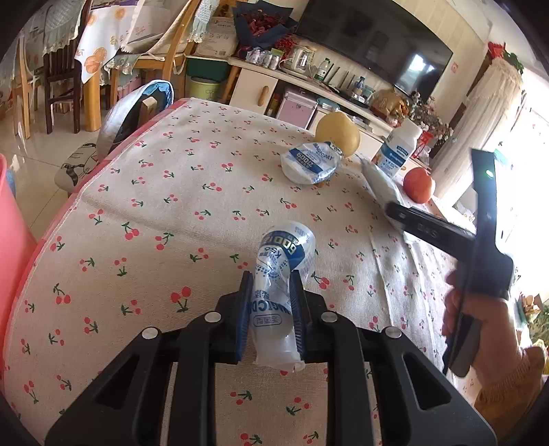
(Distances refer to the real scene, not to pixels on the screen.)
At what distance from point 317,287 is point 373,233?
123 millimetres

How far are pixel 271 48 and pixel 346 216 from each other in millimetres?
1404

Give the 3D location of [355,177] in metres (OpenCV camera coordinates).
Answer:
(0.141, -0.078, 0.325)

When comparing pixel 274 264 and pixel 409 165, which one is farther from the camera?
pixel 409 165

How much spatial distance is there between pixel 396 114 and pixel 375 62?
0.443 metres

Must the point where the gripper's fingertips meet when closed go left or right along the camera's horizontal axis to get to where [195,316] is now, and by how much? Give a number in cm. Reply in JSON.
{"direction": "left", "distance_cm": 4.6}

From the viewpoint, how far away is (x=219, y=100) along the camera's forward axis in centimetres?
125.2

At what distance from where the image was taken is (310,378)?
10.8cm

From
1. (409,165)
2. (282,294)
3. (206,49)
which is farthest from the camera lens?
(409,165)

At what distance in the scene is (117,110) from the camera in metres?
0.233

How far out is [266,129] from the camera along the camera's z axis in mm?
326

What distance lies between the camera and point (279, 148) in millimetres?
293

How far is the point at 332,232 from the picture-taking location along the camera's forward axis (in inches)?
8.24

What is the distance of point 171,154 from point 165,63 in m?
1.118

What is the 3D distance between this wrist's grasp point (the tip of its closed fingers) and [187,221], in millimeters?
80

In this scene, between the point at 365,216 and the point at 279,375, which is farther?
the point at 365,216

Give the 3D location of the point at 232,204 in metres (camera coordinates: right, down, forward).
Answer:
(-0.035, -0.018, 0.187)

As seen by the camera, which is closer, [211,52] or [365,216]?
[365,216]

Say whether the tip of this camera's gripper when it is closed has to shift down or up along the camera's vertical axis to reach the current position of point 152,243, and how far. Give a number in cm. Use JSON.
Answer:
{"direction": "up", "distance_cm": 2.1}

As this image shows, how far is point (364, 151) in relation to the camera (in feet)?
4.512

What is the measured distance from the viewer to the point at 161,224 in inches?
5.77

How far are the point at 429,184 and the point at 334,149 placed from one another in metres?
0.254

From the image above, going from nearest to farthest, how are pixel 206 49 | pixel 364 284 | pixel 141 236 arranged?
pixel 141 236, pixel 364 284, pixel 206 49

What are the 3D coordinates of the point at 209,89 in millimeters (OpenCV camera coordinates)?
(-410, -900, 1154)

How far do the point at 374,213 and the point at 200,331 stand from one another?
0.889 ft

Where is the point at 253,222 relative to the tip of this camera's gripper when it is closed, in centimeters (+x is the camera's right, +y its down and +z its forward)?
(-1.5, -3.6, 5.0)

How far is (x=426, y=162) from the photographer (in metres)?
1.370
